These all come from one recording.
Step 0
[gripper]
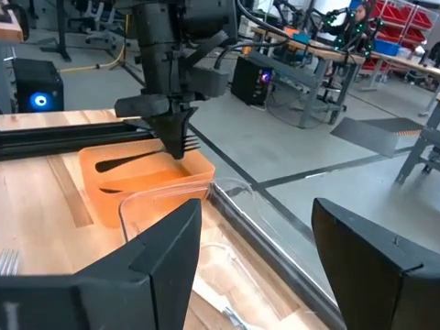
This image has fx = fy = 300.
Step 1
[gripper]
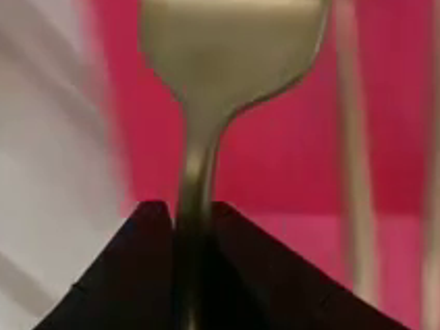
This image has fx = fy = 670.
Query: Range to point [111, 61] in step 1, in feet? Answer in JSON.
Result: {"value_ft": 0.8}
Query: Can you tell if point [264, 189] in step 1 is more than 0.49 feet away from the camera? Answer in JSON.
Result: {"value": true}
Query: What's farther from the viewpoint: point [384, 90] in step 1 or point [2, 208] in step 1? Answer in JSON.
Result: {"value": "point [2, 208] in step 1"}
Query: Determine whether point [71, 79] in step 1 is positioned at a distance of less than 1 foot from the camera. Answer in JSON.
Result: {"value": true}
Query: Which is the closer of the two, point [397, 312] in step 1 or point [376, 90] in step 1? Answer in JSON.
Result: {"value": "point [376, 90] in step 1"}
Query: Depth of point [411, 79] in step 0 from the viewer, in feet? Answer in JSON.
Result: {"value_ft": 19.5}
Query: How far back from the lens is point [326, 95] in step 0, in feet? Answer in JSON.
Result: {"value_ft": 11.4}
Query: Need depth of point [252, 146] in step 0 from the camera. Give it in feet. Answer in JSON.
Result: {"value_ft": 8.8}
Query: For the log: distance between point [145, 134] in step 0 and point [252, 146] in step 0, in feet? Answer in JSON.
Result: {"value_ft": 6.8}
